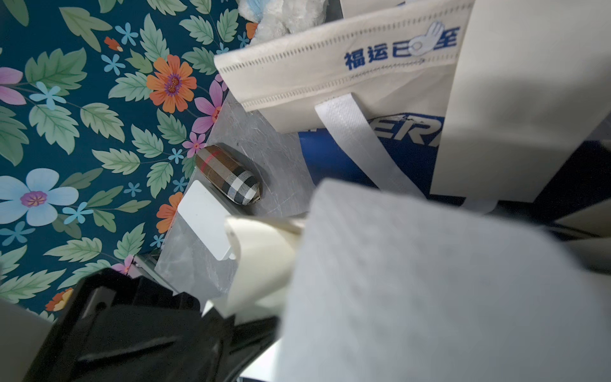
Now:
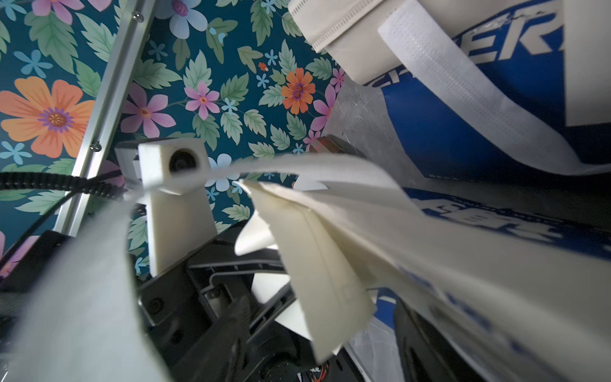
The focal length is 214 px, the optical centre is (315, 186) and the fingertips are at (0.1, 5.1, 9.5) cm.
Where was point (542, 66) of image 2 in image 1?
[417, 150]
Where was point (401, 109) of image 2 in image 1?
[314, 152]
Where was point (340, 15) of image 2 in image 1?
[280, 90]
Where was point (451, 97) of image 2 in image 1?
[362, 162]
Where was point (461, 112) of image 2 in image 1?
[366, 170]
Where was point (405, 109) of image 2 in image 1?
[318, 153]
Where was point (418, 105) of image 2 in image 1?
[330, 153]
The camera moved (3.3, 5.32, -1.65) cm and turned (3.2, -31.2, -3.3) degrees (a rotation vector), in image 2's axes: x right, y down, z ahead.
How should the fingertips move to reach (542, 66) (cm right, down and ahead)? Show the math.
Same point in image 1: (417, 150)
Lens distortion: small
With the camera's turn undone = (417, 150) rotated by (-3.2, 31.2, 3.3) degrees = (641, 158)
Parallax in x = 641 − 542 = 99 px
Pixels from centre = 641 − 315 = 326 px
Depth = (focal length × move right − pixels from centre × move ahead) ÷ parallax = (214 × 3.3 − 326 × (-1.65)) ÷ 99 = (706.2 − (-537.9)) ÷ 99 = 1244.1 ÷ 99 = 12.6 cm
Right of the camera ≈ 13.4 cm
Down from the camera ≈ -6.7 cm
Offset = (right, down, depth) − fingertips = (13.4, -6.7, 12.6) − (0.1, 5.1, 9.5) = (13.3, -11.8, 3.1) cm
Between the fingers? no
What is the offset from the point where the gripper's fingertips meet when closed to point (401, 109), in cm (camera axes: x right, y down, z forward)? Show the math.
Same point in image 1: (314, 152)
Lens distortion: small
With the camera's turn undone = (314, 152) rotated by (-3.2, 31.2, 3.3) degrees = (445, 164)
Parallax in y = 164 − 109 = 55 px
Pixels from centre = 164 − 186 = -22 px
Depth = (focal length × move down − pixels from centre × move ahead) ÷ parallax = (214 × 5.32 − (-22) × (-1.65)) ÷ 55 = (1138.48 − 36.3) ÷ 55 = 1102.18 ÷ 55 = 20.0 cm
Right of the camera ≈ 8.0 cm
Down from the camera ≈ -6.7 cm
Offset = (right, down, depth) − fingertips = (8.0, -6.7, 20.0) − (0.1, 5.1, 9.5) = (7.9, -11.8, 10.5) cm
Between the fingers? no
